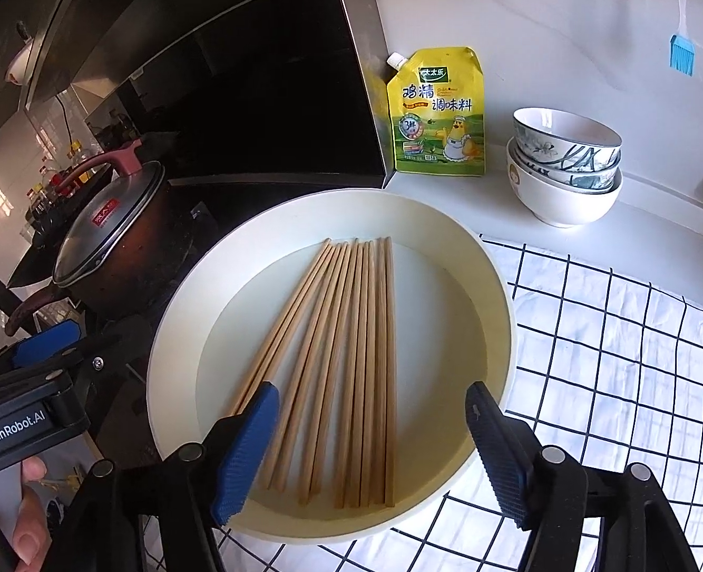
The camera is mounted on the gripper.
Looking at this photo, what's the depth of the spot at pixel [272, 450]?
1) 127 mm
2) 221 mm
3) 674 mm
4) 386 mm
2
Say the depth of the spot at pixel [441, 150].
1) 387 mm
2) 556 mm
1
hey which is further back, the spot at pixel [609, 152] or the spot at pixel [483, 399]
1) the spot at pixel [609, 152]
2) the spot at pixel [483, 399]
1
